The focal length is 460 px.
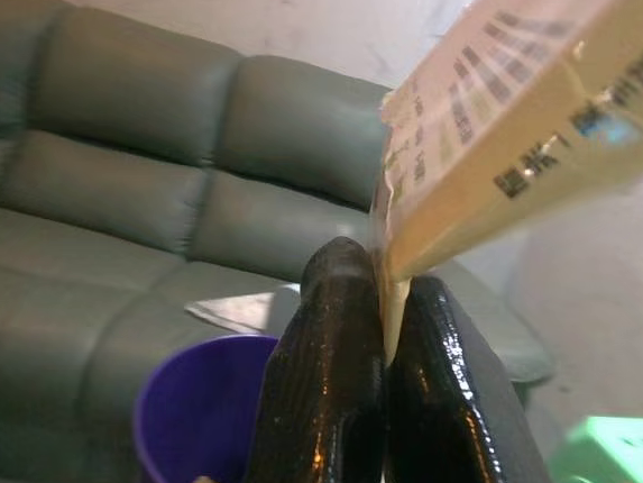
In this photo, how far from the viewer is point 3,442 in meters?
0.831

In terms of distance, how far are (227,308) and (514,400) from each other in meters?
0.928

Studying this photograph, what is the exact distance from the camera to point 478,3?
113mm

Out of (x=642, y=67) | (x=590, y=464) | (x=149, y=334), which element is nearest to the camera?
(x=642, y=67)

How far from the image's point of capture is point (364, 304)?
67 mm

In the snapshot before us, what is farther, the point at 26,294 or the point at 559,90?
the point at 26,294

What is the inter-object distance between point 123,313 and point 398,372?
0.889m

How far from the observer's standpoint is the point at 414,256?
63mm

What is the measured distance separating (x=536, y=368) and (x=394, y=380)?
849 millimetres

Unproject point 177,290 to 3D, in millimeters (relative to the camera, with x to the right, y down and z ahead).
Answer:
(-309, 105, 988)

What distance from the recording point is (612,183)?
2.51 inches

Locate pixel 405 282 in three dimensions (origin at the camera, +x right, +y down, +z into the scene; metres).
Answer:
(0.012, 0.006, 0.066)

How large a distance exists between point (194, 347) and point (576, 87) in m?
0.545

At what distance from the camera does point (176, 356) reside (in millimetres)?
525

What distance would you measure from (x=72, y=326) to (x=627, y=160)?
3.005ft

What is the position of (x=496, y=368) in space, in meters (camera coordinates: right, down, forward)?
(0.025, 0.018, 0.064)

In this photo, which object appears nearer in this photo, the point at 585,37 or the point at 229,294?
the point at 585,37

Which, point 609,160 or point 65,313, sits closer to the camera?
point 609,160

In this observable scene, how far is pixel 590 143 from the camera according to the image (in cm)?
6.0

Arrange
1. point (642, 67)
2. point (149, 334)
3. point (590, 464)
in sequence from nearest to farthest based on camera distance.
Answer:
point (642, 67) < point (590, 464) < point (149, 334)

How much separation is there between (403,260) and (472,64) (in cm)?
5.4

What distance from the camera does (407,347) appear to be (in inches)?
2.53

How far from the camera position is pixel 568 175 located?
0.063 metres
